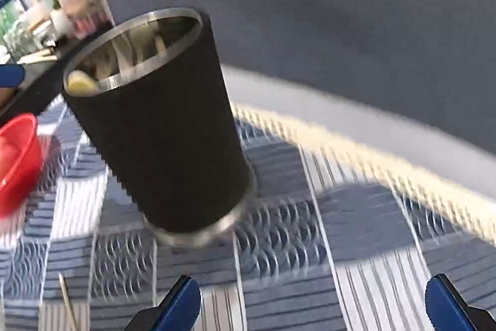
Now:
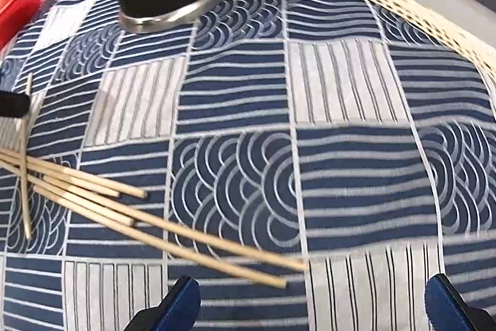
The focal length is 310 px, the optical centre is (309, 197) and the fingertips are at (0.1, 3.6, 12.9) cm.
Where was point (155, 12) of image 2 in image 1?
[188, 229]
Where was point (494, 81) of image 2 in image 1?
out of view
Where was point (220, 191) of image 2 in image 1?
out of view
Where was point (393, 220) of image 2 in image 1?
out of view
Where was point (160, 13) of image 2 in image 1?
[193, 230]
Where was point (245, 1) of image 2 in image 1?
[278, 213]
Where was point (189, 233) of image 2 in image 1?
out of view
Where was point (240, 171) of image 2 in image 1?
out of view
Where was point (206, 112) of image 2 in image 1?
out of view
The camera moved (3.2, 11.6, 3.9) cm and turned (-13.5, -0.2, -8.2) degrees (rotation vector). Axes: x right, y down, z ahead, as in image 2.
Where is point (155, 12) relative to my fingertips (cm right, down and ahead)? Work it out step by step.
Same point in image 1: (188, 229)
Lens distortion: too large to triangulate
Depth: about 20.7 cm
Right of the camera: about -13.2 cm
Down from the camera: about -15.9 cm
From the fingertips = (right, down, depth) - fingertips = (-13.2, -15.9, 20.7) - (0.1, 3.6, 12.9) = (-13.3, -19.5, 7.8) cm
Would the fingertips close on that exact spot? no
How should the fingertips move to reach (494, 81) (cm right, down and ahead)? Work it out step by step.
Same point in image 1: out of view, so can't triangulate
Depth: about 20.5 cm
Right of the camera: about 15.0 cm
Down from the camera: about -9.3 cm
From the fingertips = (right, down, depth) - fingertips = (15.0, -9.3, 20.5) - (0.1, 3.6, 12.9) = (14.9, -12.9, 7.6) cm
Would the fingertips close on that exact spot? no
